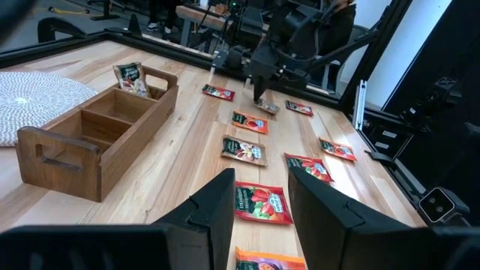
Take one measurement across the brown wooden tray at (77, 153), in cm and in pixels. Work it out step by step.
Physical span ~ 23.8 cm
Edge pixels: (24, 182), (174, 108)
Span in the image = sqrt((174 - 24)**2 + (182 - 108)**2) = 167 px
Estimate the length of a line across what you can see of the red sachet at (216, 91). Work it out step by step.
Physical span ~ 7.4 cm
Edge pixels: (203, 88), (233, 96)
Span in the image = sqrt((233 - 203)**2 + (96 - 88)**2) = 31 px
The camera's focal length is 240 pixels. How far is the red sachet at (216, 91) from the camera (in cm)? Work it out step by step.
Depth = focal length * physical span / span in the image = 240 * 7.4 / 31 = 57.3 cm
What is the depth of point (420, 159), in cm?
221.2
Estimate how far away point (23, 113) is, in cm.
31.2
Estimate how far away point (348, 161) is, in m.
0.49
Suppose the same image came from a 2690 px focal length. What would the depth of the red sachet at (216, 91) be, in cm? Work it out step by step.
Depth = focal length * physical span / span in the image = 2690 * 7.4 / 31 = 642.1 cm
